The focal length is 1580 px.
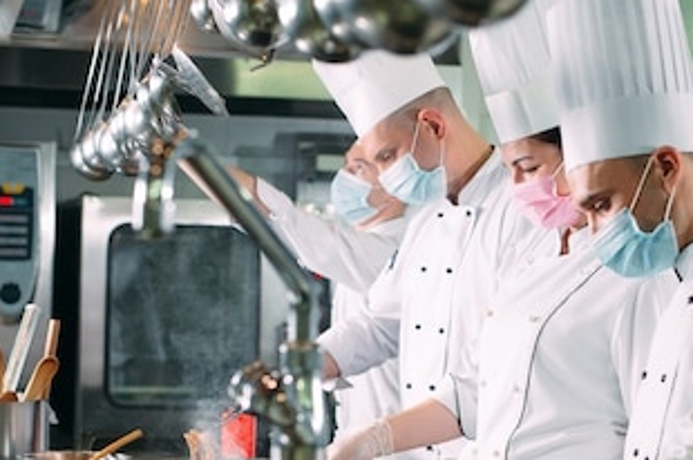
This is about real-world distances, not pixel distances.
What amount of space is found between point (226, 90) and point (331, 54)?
13.0 feet

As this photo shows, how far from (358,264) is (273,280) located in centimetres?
83

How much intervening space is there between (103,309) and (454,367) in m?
1.87

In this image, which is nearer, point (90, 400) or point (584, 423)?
point (584, 423)

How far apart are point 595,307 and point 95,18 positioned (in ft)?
8.40

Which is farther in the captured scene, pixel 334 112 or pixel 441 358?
pixel 334 112

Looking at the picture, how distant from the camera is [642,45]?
101 inches

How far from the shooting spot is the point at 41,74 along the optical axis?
5003mm

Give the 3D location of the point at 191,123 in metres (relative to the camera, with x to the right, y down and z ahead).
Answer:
(-0.51, -0.35, 5.25)

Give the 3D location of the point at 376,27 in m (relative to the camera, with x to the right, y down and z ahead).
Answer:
(0.02, -0.12, 0.97)

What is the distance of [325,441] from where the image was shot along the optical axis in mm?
1190

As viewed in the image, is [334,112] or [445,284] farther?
[334,112]

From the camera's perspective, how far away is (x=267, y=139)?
17.4 feet

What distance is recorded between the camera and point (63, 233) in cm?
526

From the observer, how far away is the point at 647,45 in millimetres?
2566

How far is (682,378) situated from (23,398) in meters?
1.43

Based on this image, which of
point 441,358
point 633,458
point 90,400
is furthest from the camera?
point 90,400

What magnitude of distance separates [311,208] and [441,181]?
1.55m

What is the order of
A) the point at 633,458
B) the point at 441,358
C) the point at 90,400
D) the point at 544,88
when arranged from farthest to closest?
1. the point at 90,400
2. the point at 441,358
3. the point at 544,88
4. the point at 633,458

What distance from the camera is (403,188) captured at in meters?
3.65

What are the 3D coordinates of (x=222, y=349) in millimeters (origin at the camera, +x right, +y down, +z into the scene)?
(-399, 386, 5118)

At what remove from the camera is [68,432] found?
201 inches

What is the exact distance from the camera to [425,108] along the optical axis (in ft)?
11.8
